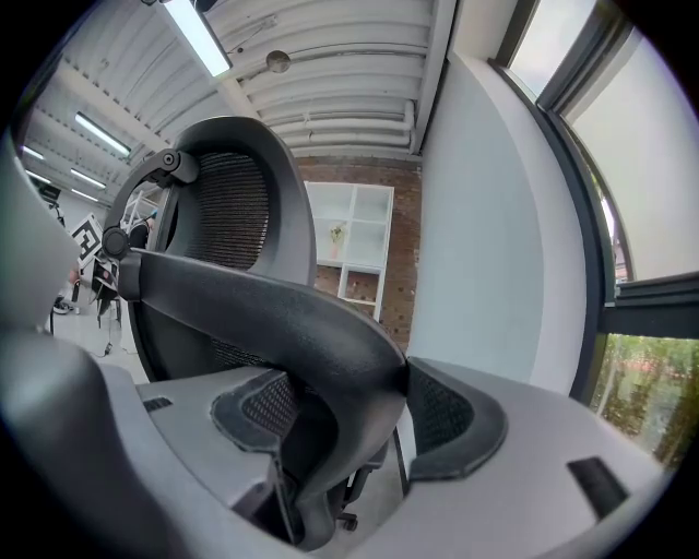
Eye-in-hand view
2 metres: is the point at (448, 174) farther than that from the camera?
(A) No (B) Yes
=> (A) No
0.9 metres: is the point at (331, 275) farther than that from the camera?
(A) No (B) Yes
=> (B) Yes
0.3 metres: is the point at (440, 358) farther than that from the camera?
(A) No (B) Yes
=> (B) Yes
